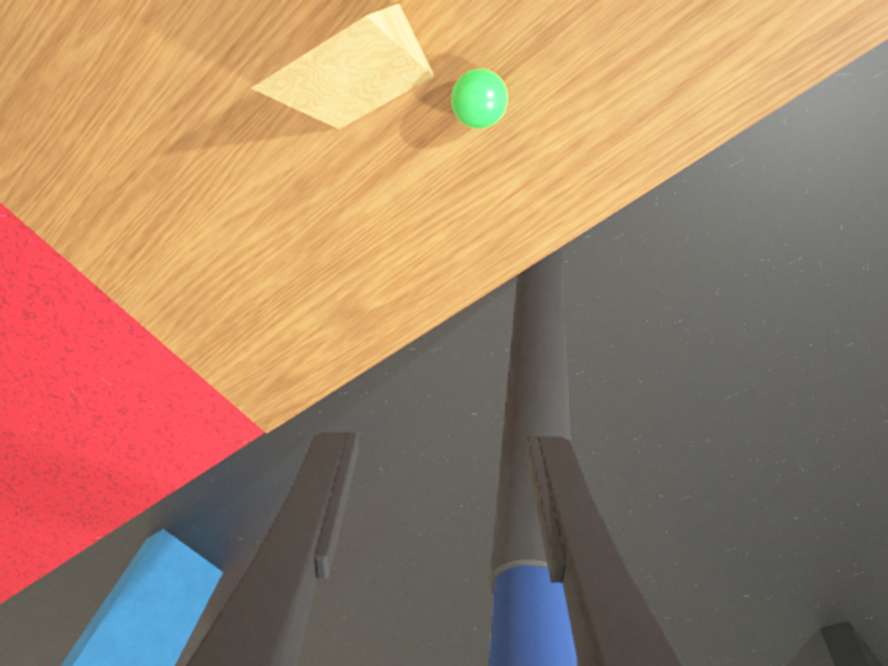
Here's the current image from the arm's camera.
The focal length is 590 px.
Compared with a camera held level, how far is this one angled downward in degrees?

Around 56 deg.

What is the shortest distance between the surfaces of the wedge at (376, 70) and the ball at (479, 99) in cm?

Around 1.9 cm.

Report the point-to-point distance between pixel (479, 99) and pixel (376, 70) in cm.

Around 6.1 cm.

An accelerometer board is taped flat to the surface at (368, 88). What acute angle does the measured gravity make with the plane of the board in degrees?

Around 30 deg.

